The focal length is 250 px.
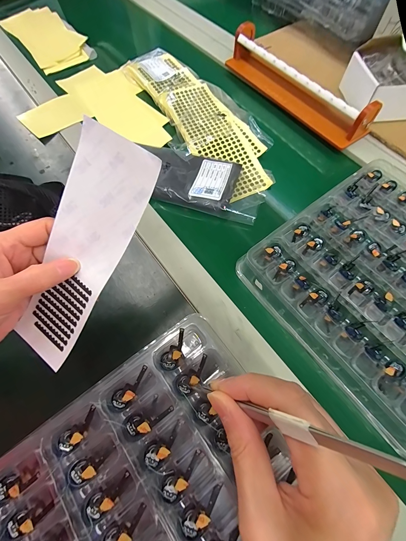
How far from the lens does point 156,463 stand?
7.30 inches

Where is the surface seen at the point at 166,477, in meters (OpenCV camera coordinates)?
(-0.027, 0.153, 0.182)

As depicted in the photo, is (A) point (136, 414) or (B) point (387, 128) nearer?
(A) point (136, 414)

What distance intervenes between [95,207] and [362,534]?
22.6 centimetres

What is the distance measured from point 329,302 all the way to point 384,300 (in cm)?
5.8

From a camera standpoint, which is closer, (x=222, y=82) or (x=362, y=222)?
(x=362, y=222)

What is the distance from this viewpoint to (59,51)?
2.006 feet

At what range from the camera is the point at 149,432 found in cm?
19.1

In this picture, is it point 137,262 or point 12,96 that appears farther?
point 12,96

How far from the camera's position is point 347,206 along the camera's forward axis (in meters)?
0.326

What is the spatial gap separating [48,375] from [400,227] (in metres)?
0.478

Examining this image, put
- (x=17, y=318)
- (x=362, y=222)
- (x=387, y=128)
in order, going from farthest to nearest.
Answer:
(x=387, y=128) > (x=362, y=222) > (x=17, y=318)

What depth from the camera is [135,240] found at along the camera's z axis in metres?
0.331

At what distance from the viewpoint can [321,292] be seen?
27.8 cm

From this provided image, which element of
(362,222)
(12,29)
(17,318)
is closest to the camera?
(17,318)

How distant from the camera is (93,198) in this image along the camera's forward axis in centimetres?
18.4

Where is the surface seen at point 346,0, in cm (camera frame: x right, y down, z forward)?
(26.6, -50.2, 45.8)

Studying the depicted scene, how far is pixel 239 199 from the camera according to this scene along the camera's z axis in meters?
0.366

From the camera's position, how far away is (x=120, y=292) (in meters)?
0.308

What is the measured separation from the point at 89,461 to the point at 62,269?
14.7cm

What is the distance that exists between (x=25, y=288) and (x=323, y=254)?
30.4 cm

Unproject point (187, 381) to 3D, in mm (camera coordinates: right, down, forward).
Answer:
(-13, 94, 207)

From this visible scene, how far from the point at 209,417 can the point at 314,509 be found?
4.12 inches
